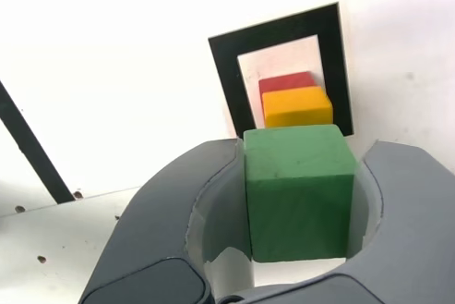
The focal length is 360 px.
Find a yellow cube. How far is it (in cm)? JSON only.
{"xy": [297, 106], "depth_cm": 21.7}
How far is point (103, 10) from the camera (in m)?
0.26
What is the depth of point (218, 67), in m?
0.28
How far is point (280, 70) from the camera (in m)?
0.28
